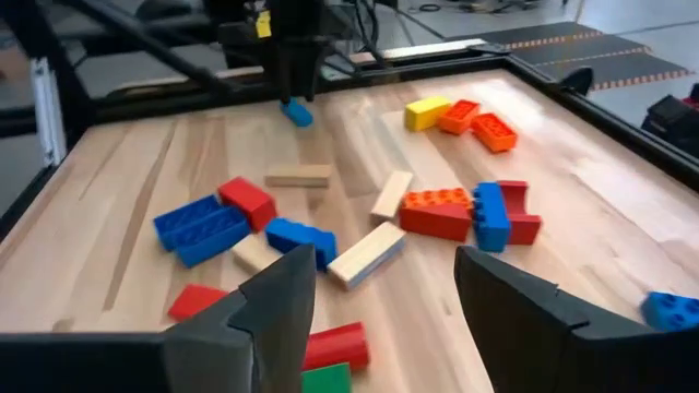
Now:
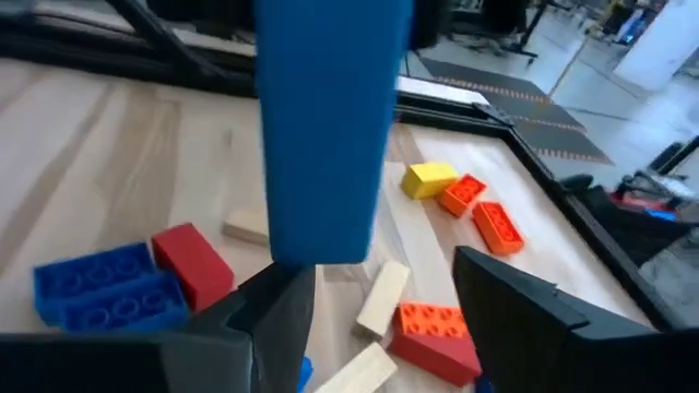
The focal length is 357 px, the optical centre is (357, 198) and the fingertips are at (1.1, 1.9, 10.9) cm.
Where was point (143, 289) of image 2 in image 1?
[218, 218]
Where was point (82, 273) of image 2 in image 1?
[180, 216]
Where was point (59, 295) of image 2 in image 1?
[169, 229]
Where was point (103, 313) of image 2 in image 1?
[196, 234]
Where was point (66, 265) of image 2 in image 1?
[169, 214]
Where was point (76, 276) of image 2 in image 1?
[177, 218]
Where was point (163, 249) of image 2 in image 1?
[225, 194]
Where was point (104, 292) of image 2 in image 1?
[194, 223]
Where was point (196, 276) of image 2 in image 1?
[249, 204]
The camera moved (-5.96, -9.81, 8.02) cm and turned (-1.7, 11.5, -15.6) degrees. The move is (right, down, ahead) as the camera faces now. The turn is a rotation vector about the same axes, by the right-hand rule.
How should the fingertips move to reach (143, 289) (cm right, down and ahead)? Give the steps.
Same point in image 1: (218, 218)
Lens distortion: small
Without the rotation = (218, 218) rotated by (1.7, -11.5, 15.6) degrees = (129, 156)
Disparity in y = 156 - 289 = -133 px
Pixels from centre = 156 - 198 = -42 px
Depth = (focal length × move down - pixels from centre × move ahead) / disparity = (357 × (-9.81) - (-42) × 8.02) / (-133) = (-3502.17 - (-336.84)) / (-133) = -3165.33 / (-133) = 23.8 cm
Right of the camera ≈ -14.4 cm
Down from the camera ≈ 6.2 cm
From the fingertips = (right, down, depth) - fingertips = (-14.4, 6.2, 23.8) - (1.1, 1.9, 10.9) = (-15.5, 4.3, 12.9) cm
Between the fingers? no
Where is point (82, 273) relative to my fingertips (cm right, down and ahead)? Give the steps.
Same point in image 1: (180, 216)
Lens distortion: small
Without the rotation = (180, 216) rotated by (1.7, -11.5, 15.6) degrees = (84, 142)
Disparity in y = 142 - 273 = -131 px
Pixels from centre = 142 - 198 = -56 px
Depth = (focal length × move down - pixels from centre × move ahead) / disparity = (357 × (-9.81) - (-56) × 8.02) / (-131) = (-3502.17 - (-449.12)) / (-131) = -3053.05 / (-131) = 23.3 cm
Right of the camera ≈ -18.2 cm
Down from the camera ≈ 5.0 cm
From the fingertips = (right, down, depth) - fingertips = (-18.2, 5.0, 23.3) - (1.1, 1.9, 10.9) = (-19.3, 3.1, 12.4) cm
Between the fingers? no
